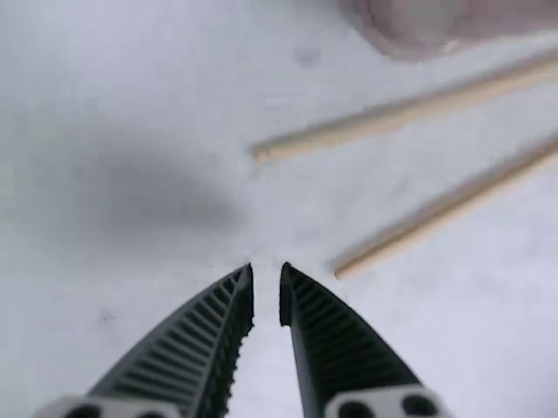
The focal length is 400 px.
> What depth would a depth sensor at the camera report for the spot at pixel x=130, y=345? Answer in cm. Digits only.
16.9
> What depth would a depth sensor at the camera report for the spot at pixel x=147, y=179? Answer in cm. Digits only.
14.2
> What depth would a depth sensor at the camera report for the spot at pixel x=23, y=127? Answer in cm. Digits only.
13.7
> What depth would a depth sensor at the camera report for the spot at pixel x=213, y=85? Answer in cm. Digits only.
13.0
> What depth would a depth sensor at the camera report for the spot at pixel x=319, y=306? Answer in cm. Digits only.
10.9
